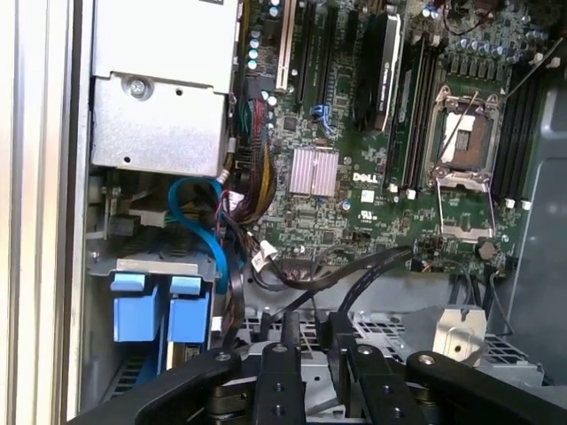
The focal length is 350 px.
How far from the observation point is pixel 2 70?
0.146 m

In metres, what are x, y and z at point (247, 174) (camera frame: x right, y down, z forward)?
(-0.031, -0.036, 0.303)

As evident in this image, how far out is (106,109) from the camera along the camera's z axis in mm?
169

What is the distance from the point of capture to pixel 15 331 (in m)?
0.163

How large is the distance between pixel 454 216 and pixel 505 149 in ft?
0.291

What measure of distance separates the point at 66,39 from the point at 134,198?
9.5cm

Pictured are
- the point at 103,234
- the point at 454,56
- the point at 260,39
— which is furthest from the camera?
the point at 454,56

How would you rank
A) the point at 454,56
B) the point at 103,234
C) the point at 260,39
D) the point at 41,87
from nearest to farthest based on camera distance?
the point at 41,87
the point at 103,234
the point at 260,39
the point at 454,56

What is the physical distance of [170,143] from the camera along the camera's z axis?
0.580 feet

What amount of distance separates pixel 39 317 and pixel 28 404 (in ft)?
0.144

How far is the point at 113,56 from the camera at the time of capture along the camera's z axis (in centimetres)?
16.5

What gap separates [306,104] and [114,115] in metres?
0.196

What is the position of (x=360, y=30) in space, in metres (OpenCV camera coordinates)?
(0.070, -0.172, 0.322)

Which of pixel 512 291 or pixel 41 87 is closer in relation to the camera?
pixel 41 87

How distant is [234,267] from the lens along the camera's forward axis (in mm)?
245

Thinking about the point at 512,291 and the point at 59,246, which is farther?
the point at 512,291

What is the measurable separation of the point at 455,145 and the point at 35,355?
0.378 m

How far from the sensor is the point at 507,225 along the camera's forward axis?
1.266ft

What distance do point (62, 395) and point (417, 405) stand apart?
0.188 metres

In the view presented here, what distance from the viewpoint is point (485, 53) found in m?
0.342

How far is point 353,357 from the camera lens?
110 mm

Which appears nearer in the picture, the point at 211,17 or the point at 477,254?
the point at 211,17

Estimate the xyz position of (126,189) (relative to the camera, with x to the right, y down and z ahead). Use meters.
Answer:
(-0.097, -0.017, 0.213)
